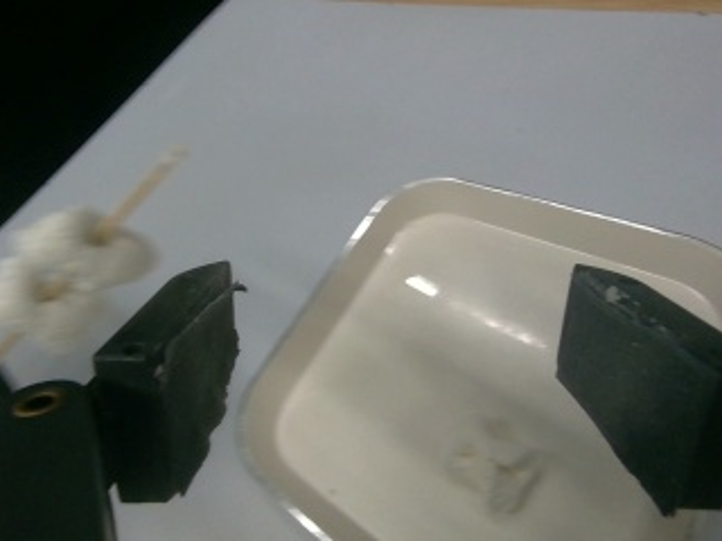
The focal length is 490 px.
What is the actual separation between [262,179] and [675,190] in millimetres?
215

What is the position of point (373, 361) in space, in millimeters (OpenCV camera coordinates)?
(5, 39, 208)

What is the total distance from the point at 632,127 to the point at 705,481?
19.7 cm

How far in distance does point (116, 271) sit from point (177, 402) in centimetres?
6.4

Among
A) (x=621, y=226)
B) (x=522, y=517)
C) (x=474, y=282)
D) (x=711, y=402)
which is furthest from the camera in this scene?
(x=474, y=282)

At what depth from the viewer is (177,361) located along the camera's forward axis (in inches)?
2.74

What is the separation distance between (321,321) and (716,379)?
16.5 centimetres

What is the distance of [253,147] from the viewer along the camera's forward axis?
323 mm

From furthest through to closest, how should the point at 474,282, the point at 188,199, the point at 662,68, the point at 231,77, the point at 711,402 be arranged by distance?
the point at 231,77, the point at 188,199, the point at 662,68, the point at 474,282, the point at 711,402

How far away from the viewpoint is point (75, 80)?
570mm

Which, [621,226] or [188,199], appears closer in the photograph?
[621,226]

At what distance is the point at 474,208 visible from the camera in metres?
0.22

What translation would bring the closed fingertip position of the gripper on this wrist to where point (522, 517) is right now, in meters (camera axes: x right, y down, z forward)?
(0.046, 0.072, 0.047)

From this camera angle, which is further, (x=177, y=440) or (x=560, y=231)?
(x=560, y=231)

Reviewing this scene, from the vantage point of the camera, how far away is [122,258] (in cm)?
12.1

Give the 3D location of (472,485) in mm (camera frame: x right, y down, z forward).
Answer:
(39, 75, 170)

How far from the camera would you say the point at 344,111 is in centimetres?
30.9

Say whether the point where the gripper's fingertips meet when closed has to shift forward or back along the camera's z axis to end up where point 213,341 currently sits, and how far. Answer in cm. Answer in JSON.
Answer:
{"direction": "back", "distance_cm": 2.9}

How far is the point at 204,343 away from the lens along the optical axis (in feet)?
0.26

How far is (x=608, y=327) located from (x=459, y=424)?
0.348ft

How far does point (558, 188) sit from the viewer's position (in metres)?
0.22

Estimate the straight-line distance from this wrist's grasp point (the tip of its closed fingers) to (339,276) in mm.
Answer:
109

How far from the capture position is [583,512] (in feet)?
0.51

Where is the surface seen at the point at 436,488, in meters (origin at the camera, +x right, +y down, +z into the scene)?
(0.027, 0.077, 0.173)

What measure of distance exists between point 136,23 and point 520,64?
0.52 m

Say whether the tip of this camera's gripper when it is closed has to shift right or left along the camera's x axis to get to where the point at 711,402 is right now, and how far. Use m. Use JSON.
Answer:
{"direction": "right", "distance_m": 0.041}

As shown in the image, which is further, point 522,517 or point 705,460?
point 522,517
